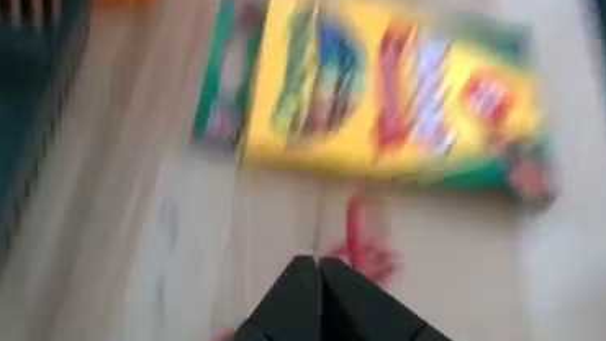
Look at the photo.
(1) How long would the yellow-and-green crayon box @ (397, 89) be if I held it up to a ruler, in centimetres?
Solution: 9.7
(2) Distance of the yellow-and-green crayon box @ (397, 89) from the lens, in centimetres?
Solution: 17.5
